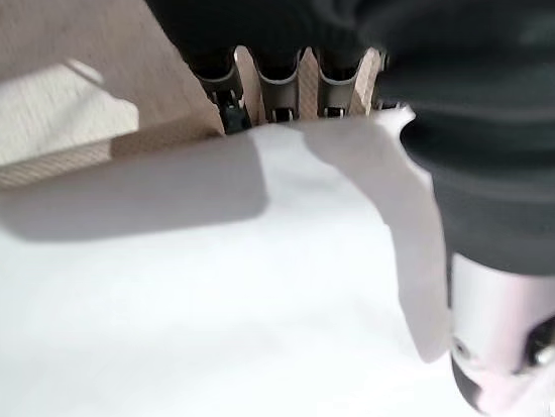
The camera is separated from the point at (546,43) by 9.7 centimeters.
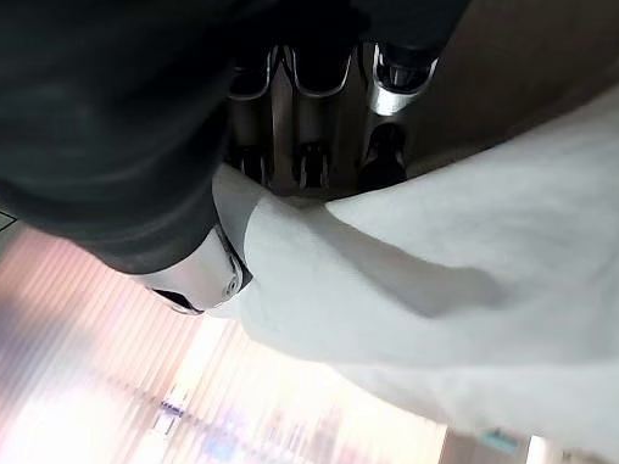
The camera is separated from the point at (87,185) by 12.1 centimeters.
